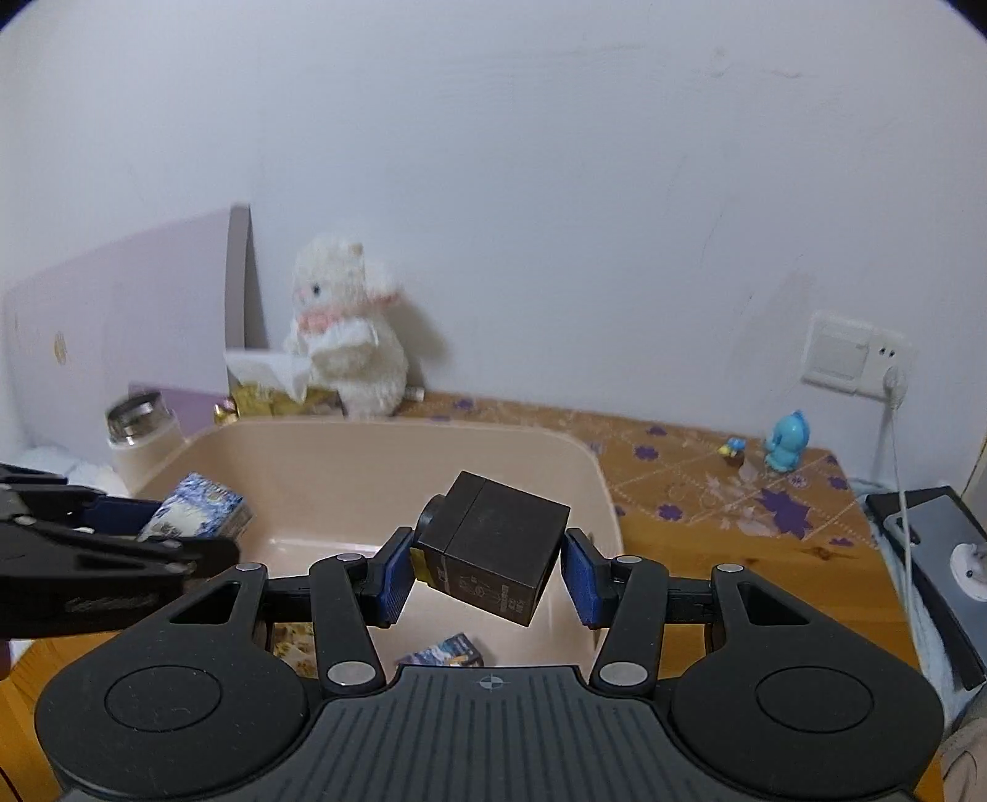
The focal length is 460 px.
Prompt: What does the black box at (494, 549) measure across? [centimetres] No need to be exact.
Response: 4

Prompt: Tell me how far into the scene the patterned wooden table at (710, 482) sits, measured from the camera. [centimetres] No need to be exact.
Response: 43

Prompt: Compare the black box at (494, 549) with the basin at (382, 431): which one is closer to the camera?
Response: black box

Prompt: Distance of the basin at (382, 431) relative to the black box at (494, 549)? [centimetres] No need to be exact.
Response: 21

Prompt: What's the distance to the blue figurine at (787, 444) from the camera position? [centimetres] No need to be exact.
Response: 43

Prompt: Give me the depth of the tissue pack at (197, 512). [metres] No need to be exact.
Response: 0.18

